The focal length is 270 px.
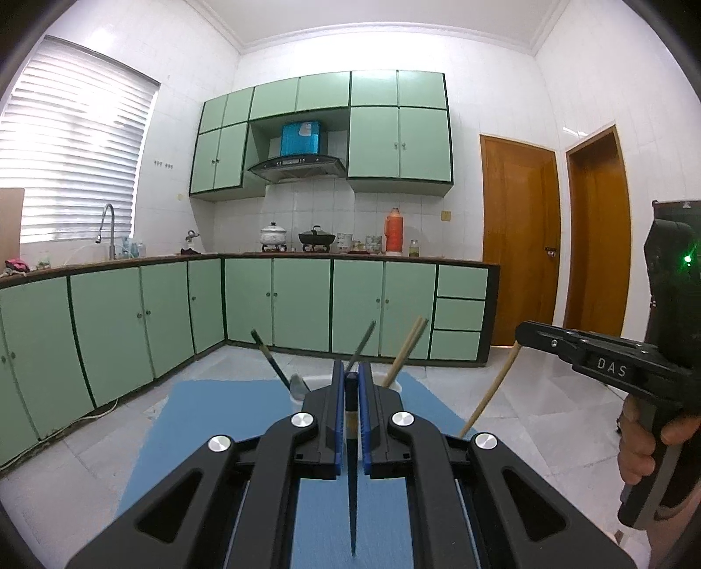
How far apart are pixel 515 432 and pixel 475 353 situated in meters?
0.797

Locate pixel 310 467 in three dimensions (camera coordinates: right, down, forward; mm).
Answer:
(-12, 48, 66)

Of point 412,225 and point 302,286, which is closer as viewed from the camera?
point 302,286

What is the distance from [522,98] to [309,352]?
3.267 m

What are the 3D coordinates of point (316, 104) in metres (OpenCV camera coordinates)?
(-0.275, -1.559, 1.741)

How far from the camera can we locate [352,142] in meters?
1.760

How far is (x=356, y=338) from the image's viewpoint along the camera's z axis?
191.2 centimetres

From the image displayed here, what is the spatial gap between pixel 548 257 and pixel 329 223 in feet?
6.940

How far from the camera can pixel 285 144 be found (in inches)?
78.06

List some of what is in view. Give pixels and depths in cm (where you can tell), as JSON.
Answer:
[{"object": "dark chopstick", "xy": [353, 482]}, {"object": "blue mat", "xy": [210, 420], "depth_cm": 40.0}, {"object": "red thermos", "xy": [393, 232], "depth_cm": 179.2}]

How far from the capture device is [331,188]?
2270 mm

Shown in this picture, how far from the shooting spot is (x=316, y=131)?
1934mm

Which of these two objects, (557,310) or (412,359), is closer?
(412,359)

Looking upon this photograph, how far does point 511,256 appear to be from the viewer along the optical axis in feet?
6.914

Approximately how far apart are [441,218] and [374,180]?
71.3cm

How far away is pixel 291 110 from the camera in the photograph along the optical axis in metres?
1.780

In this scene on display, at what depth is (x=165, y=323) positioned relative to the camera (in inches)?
54.30

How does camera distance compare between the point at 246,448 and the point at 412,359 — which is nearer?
the point at 246,448
